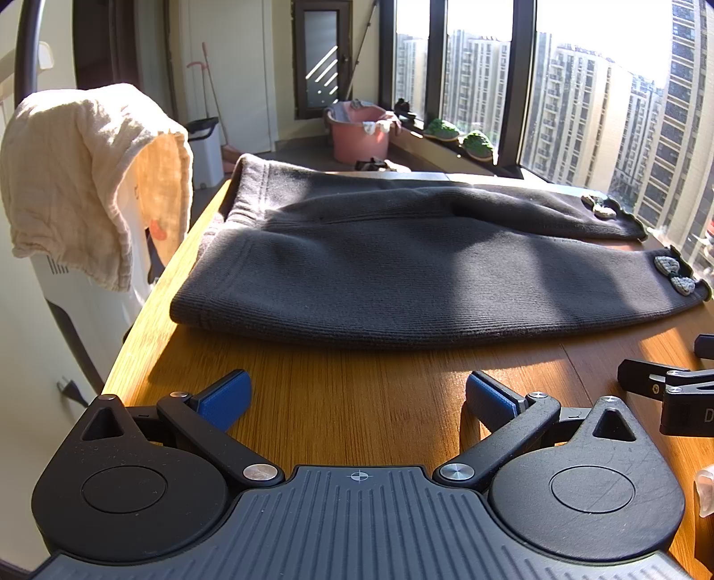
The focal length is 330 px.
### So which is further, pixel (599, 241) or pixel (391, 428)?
Pixel (599, 241)

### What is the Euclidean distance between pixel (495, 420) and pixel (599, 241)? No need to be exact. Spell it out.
Two hundred sixty-five millimetres

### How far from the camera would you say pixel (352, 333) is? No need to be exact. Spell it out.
One hundred sixty-two millimetres

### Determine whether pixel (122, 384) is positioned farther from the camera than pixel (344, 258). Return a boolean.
False

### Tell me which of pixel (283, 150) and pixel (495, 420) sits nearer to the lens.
Pixel (495, 420)

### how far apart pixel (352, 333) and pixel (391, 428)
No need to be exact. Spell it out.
Fifty millimetres

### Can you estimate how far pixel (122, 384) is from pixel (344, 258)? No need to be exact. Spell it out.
One hundred fifty-four millimetres

